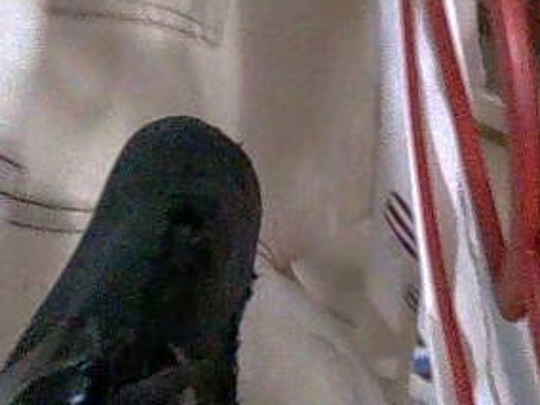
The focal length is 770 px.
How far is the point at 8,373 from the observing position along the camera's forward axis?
69 millimetres

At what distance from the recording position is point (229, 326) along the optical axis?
0.274ft

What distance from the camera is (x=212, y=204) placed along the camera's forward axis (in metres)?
0.085

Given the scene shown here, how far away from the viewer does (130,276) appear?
72 mm

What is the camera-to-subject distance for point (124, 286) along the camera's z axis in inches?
2.80

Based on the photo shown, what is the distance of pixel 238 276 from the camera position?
8.8cm

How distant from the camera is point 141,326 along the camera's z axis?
0.070m

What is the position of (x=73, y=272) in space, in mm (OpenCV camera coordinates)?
(-18, 6, 74)

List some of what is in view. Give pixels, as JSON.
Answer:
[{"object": "red hanger", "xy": [506, 40]}]

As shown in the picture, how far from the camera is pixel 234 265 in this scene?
3.38 inches
